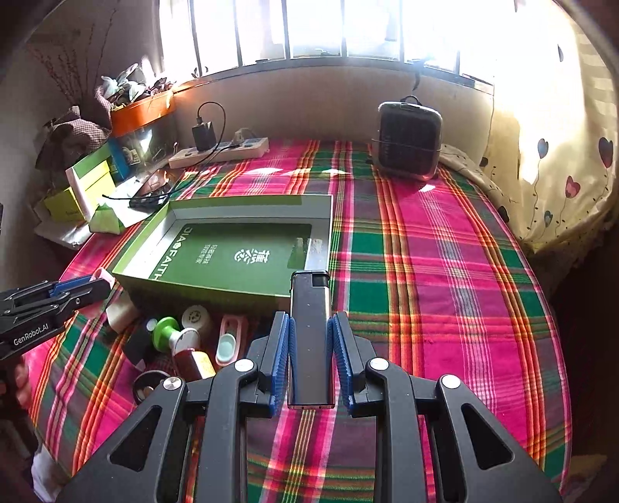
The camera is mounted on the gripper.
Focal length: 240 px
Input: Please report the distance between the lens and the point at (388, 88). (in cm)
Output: 43.1 cm.
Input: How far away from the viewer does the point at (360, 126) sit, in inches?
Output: 20.3 in.
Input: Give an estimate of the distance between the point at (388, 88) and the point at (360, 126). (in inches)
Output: 5.0 in.
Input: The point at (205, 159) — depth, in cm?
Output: 47.7 cm.
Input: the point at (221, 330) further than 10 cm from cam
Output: Yes.
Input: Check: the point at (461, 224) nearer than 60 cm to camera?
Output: Yes.
